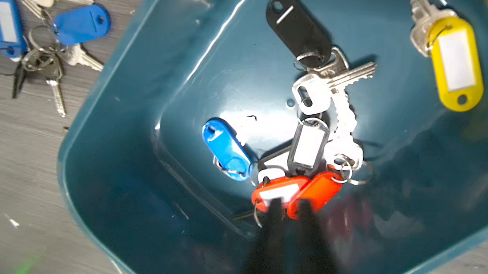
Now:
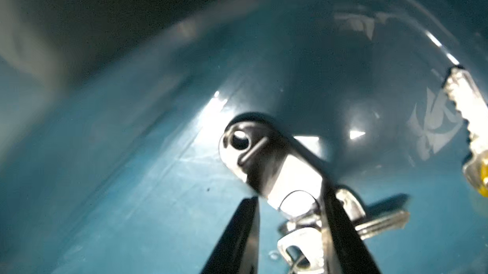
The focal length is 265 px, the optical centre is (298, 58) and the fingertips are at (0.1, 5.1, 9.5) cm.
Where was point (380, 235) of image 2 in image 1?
[358, 82]
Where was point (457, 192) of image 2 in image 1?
[408, 56]
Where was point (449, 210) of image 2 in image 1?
[403, 71]
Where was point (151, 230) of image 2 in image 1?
[219, 77]
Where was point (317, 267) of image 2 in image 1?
[317, 107]
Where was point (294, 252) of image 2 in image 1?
[302, 92]
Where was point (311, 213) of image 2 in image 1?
[317, 65]
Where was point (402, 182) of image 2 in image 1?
[372, 48]
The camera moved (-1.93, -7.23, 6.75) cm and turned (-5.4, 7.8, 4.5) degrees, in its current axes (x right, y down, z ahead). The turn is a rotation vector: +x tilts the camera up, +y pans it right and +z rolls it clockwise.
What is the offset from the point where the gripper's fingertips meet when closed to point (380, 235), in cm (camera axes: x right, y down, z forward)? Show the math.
Match in image 1: (358, 82)
Lens distortion: small
Without the rotation = (358, 82) rotated by (5.4, -7.8, -4.5) degrees = (322, 53)
Disparity in y = 53 - 235 = -182 px
Pixels from centre = 53 - 58 = -5 px
Depth = (focal length · move down - pixels from centre · move ahead) / disparity = (265 · (-7.23) - (-5) · 6.75) / (-182) = (-1915.95 - (-33.75)) / (-182) = -1882.2 / (-182) = 10.3 cm
Right of the camera ≈ 3.2 cm
Down from the camera ≈ 6.4 cm
Offset = (right, down, depth) - fingertips = (3.2, 6.4, 10.3) - (0.1, 5.1, 9.5) = (3.1, 1.3, 0.8) cm
Would closing now pinch that exact spot? maybe
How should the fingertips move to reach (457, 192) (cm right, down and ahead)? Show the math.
Match in image 1: (408, 56)
Lens distortion: small
Without the rotation = (408, 56) rotated by (5.4, -7.8, -4.5) degrees = (367, 25)
Disparity in y = 25 - 192 = -167 px
Pixels from centre = 25 - 58 = -33 px
Depth = (focal length · move down - pixels from centre · move ahead) / disparity = (265 · (-7.23) - (-33) · 6.75) / (-167) = (-1915.95 - (-222.75)) / (-167) = -1693.2 / (-167) = 10.1 cm
Right of the camera ≈ 6.0 cm
Down from the camera ≈ 4.8 cm
Offset = (right, down, depth) - fingertips = (6.0, 4.8, 10.1) - (0.1, 5.1, 9.5) = (5.9, -0.3, 0.6) cm
Would closing now pinch that exact spot? no
